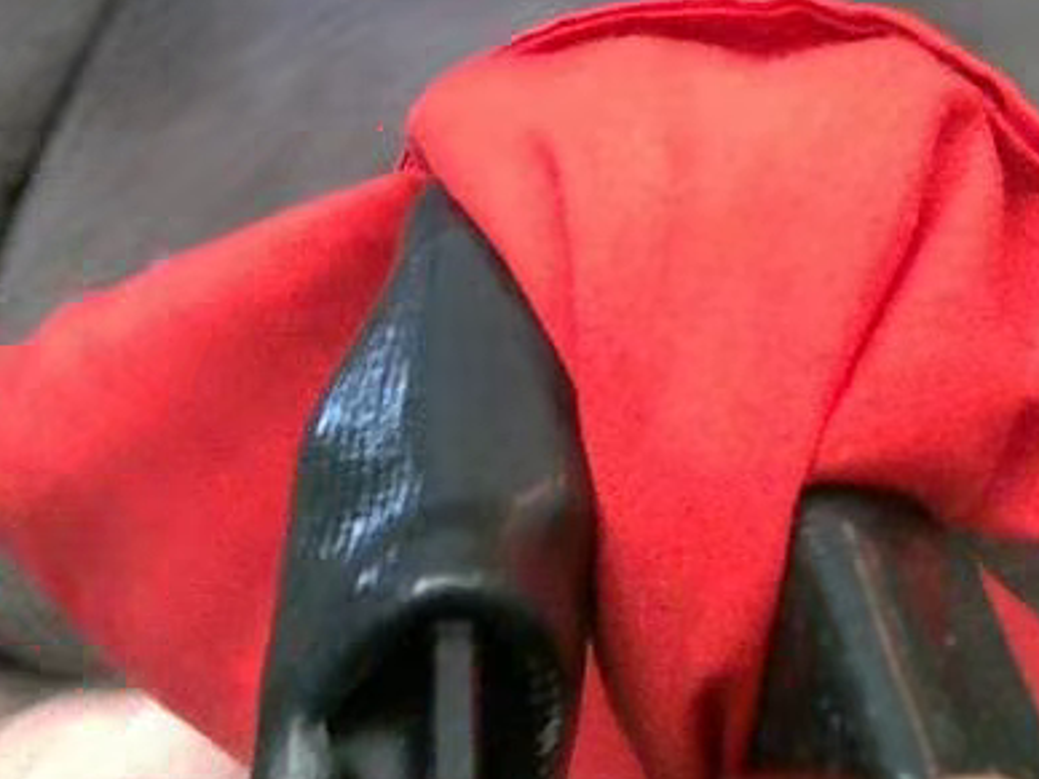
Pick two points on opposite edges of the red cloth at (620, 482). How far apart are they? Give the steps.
Physical span ≈ 4.9 cm
Edge pixels: (429, 90), (746, 739)
Span in pixels = √((746 - 429)² + (739 - 90)²) = 722 px
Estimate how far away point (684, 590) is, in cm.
5.6
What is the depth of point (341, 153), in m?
0.470
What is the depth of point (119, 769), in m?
0.532
